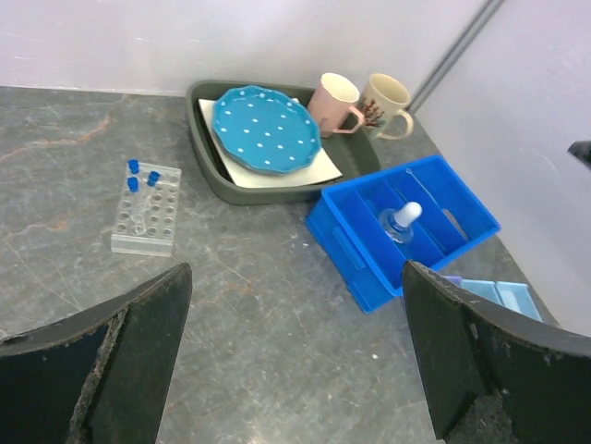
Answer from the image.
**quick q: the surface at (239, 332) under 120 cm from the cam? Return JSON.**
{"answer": true}

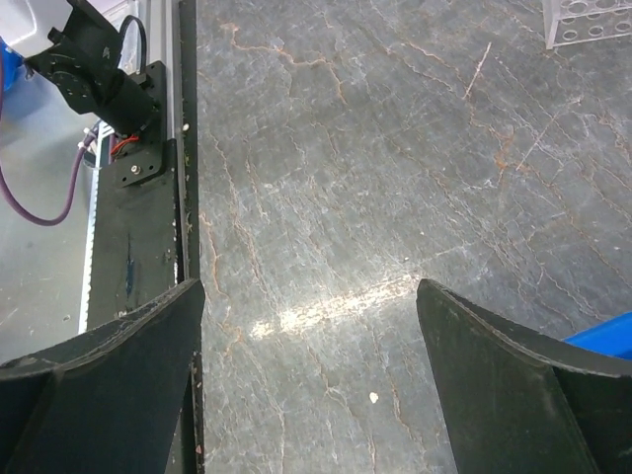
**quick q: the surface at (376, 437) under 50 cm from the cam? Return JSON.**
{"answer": true}

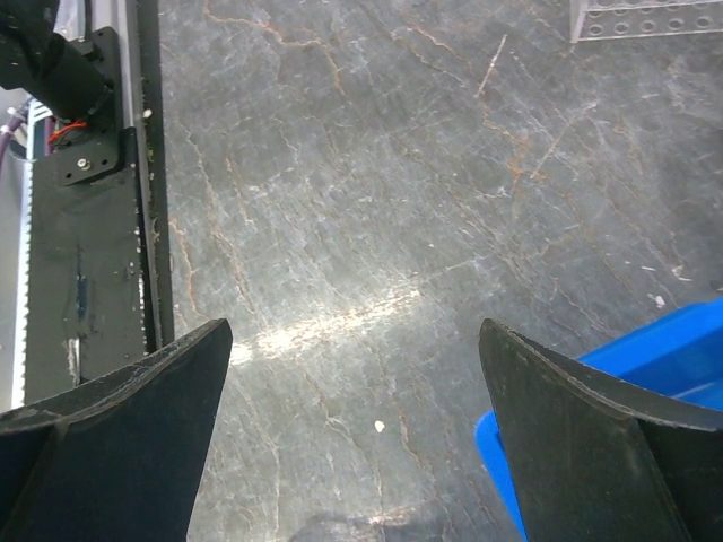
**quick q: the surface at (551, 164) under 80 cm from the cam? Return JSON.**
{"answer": true}

